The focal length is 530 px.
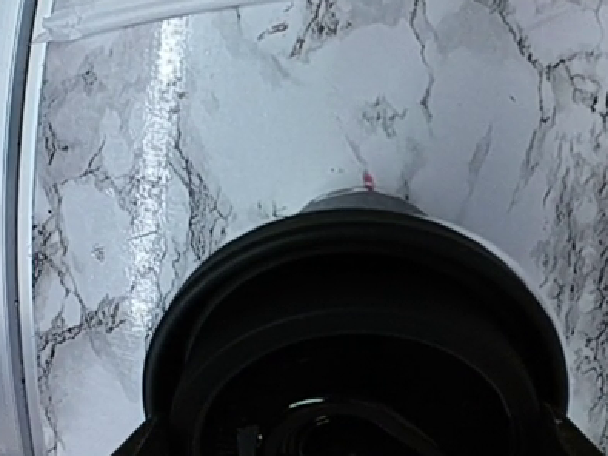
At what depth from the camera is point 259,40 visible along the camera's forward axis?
196 mm

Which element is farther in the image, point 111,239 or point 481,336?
point 111,239

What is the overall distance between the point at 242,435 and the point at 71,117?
0.169m

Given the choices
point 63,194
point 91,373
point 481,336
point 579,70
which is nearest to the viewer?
point 481,336

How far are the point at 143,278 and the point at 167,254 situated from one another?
0.016 meters

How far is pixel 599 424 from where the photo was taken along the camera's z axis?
8.96 inches

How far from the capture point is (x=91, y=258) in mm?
224

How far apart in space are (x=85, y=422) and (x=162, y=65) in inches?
7.12

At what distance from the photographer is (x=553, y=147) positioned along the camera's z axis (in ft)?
0.645

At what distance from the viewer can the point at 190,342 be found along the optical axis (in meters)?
0.097

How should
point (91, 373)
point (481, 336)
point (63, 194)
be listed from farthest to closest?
point (91, 373), point (63, 194), point (481, 336)

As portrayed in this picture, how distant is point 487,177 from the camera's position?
202 millimetres

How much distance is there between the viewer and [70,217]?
22.0cm

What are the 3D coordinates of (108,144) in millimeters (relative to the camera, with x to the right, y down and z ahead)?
(-82, -34, 211)

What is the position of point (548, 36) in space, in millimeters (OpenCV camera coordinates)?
(97, -75, 186)

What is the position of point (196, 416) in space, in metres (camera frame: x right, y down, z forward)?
(-0.019, 0.034, 0.090)

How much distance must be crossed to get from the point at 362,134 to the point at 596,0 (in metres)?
0.114

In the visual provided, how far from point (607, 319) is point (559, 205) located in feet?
0.205

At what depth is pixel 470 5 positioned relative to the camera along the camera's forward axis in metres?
0.186

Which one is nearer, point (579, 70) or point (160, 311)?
point (579, 70)

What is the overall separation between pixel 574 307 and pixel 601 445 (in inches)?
3.47

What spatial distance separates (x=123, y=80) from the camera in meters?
0.204

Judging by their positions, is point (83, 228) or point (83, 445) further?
point (83, 445)
